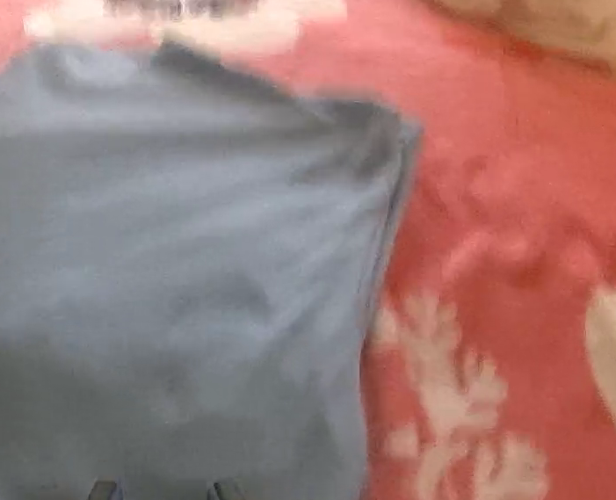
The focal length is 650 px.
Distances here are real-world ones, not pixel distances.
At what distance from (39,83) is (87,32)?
11.0 cm

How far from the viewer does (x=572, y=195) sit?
1.134 ft

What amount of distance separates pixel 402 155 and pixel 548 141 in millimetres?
155

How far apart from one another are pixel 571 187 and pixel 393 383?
200 millimetres

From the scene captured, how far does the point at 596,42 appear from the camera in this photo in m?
0.538

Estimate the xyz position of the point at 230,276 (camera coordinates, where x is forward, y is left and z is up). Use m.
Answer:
(0.217, 0.026, -0.009)

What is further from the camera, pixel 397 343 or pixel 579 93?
pixel 579 93

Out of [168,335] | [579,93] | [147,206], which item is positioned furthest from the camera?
[579,93]

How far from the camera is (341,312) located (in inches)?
8.28

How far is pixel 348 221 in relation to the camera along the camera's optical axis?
0.248 metres

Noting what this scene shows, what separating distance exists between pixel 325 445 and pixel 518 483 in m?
0.075

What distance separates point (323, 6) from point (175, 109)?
0.823 ft

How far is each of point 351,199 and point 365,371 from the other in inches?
2.90

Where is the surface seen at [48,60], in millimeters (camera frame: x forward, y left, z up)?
(327, 134, 107)

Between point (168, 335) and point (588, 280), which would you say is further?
point (588, 280)

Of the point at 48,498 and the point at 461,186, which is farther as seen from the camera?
the point at 461,186

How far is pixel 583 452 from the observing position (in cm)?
21.7

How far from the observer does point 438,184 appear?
0.320 m

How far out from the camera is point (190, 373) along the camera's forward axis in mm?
186

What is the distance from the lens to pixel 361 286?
0.222 metres

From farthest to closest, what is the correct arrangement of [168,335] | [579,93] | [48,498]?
[579,93] > [168,335] > [48,498]

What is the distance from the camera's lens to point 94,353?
186 mm

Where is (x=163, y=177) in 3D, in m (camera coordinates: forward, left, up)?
(0.256, 0.056, 0.029)
